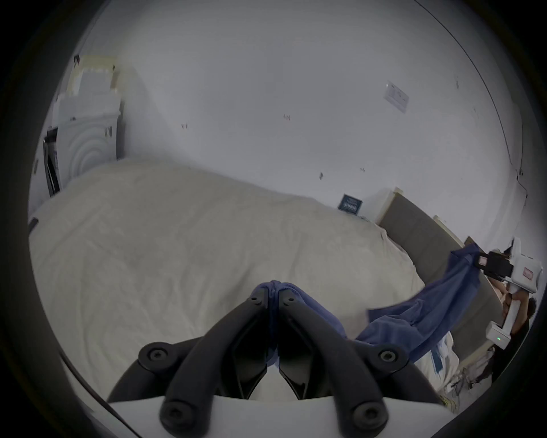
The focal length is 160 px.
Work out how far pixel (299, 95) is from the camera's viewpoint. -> Estimated at 772 millimetres.
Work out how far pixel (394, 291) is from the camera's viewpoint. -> Estimated at 497 millimetres.
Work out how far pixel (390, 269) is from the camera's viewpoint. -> Estimated at 616 millimetres.
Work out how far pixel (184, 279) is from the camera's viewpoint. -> Estimated at 336 millimetres.
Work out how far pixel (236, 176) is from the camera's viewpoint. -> Estimated at 1038 millimetres.
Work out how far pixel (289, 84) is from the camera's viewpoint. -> Estimated at 737 millimetres.
